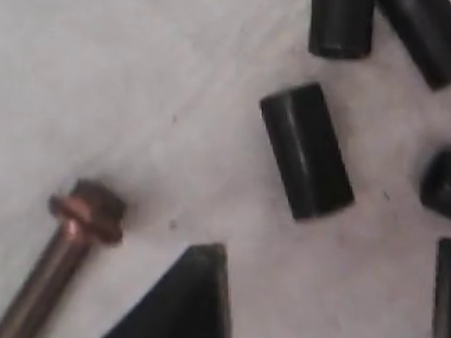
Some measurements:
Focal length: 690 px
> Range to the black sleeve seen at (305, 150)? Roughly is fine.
About 18 cm.
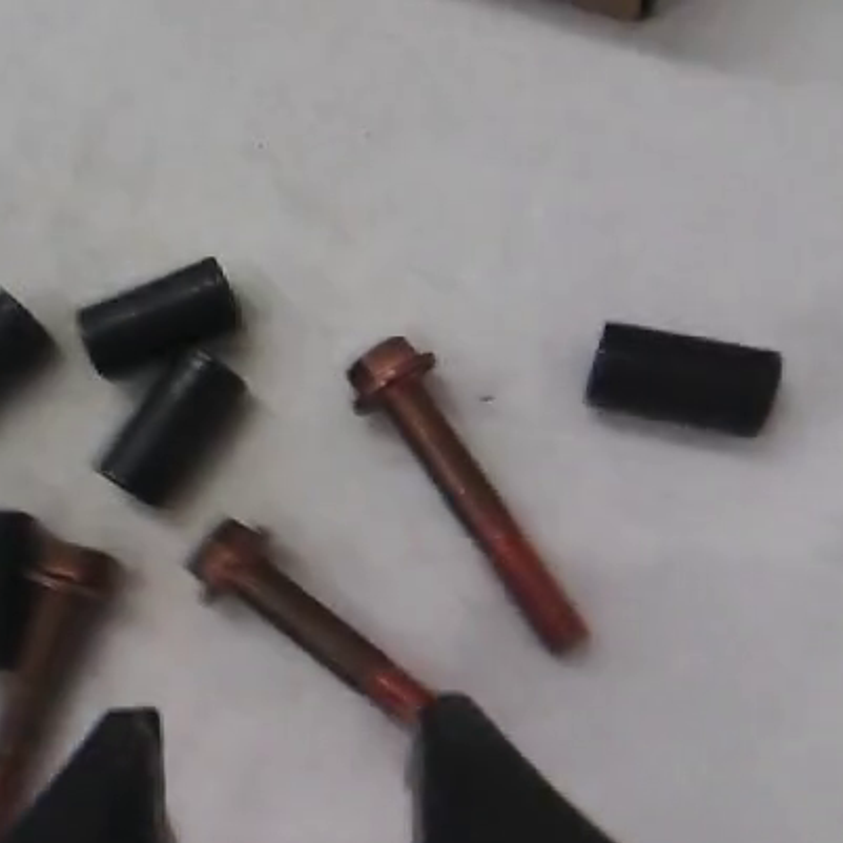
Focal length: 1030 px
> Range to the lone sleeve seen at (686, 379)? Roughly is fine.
About 19 cm.
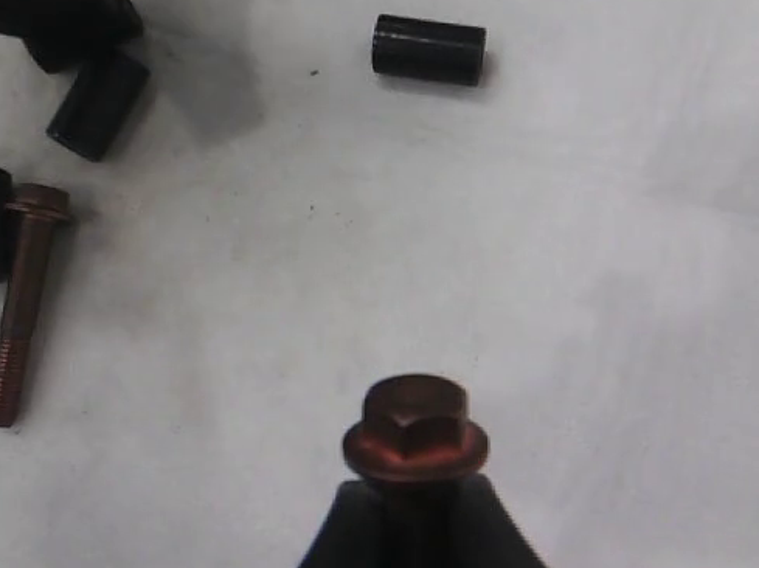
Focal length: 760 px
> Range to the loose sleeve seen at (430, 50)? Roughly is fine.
About 23 cm.
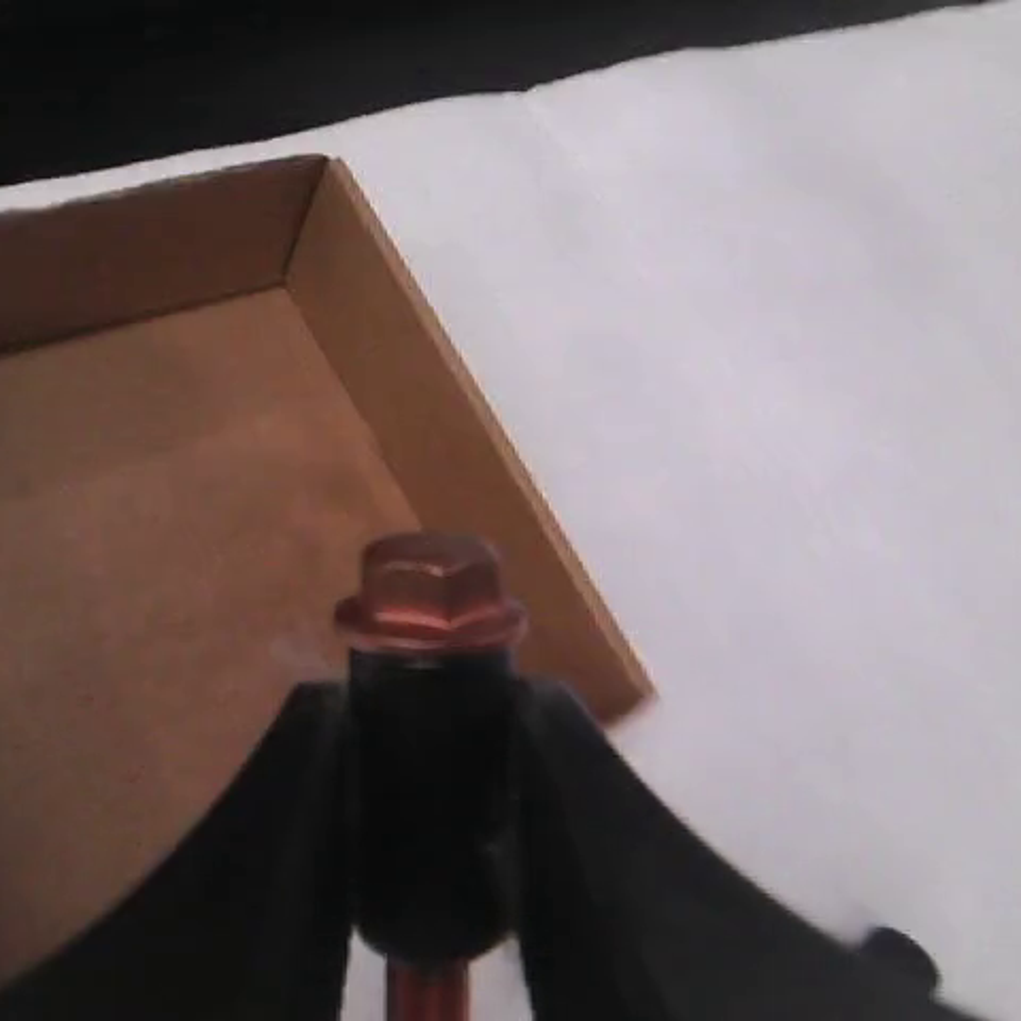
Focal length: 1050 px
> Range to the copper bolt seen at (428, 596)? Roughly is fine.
About 10 cm.
